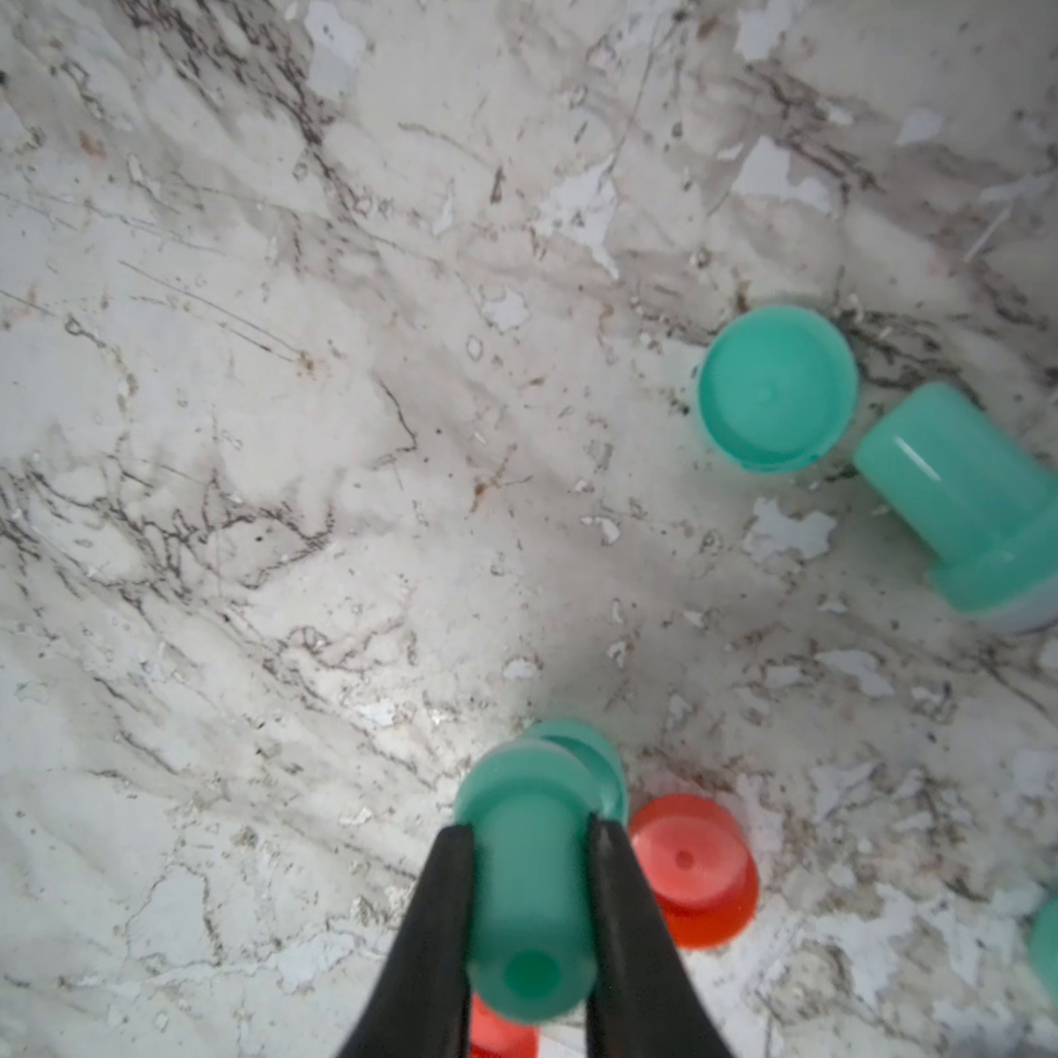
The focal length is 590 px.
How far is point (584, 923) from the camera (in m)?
0.077
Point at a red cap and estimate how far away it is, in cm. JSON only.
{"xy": [689, 839], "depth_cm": 11.9}
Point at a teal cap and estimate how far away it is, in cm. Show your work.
Pixel: (777, 380)
Endpoints: (721, 332), (833, 444)
Size in pixels = √((833 - 721)² + (444 - 332)²) = 158 px
Actual size ≈ 2.7 cm
Distance = focal length × actual size / size in pixels = 590 × 2.7 / 158 = 10.1 cm
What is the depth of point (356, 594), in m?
0.130
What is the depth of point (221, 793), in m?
0.142
